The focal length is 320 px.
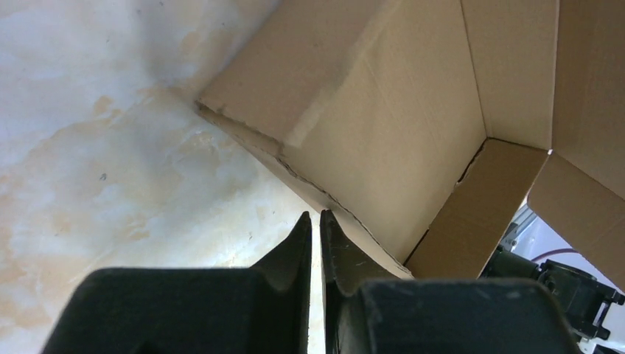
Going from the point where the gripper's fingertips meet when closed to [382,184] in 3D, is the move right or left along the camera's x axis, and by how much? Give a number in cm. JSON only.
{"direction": "right", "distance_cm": 5.0}

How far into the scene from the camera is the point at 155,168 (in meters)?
0.127

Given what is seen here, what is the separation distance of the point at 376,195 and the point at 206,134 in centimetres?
14.4

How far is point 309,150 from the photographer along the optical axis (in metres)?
0.183

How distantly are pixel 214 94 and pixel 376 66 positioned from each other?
0.361 ft

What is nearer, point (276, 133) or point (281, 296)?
point (281, 296)

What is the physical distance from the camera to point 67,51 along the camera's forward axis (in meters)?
0.098

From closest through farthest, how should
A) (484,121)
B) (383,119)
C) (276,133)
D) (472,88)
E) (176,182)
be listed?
(276,133), (176,182), (383,119), (472,88), (484,121)

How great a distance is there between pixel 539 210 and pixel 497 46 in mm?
197

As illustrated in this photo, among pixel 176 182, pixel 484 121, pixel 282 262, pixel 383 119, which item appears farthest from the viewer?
pixel 484 121

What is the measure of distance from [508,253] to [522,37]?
1.207 ft

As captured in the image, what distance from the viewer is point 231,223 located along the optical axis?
0.161 m

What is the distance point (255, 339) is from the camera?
1.29 inches

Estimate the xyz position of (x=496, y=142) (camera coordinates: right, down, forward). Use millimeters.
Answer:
(192, -37, 340)

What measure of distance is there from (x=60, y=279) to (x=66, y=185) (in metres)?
0.037

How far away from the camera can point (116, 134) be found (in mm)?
114

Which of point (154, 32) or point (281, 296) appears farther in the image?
point (154, 32)

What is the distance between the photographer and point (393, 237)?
282mm

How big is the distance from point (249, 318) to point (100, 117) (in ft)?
0.361

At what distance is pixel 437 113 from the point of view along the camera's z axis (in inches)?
10.35

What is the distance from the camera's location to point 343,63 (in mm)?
112

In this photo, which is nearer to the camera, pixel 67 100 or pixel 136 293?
pixel 136 293

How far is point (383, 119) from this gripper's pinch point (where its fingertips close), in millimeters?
101

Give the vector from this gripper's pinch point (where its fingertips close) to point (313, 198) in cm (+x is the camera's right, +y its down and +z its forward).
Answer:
(-0.2, -0.8, 1.6)

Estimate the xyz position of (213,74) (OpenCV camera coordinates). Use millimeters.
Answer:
(-43, -42, 130)

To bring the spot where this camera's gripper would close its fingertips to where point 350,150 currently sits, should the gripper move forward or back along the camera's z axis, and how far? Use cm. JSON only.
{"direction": "forward", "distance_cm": 5.6}

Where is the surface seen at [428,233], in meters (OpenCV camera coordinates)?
(0.113, 0.058, 0.325)
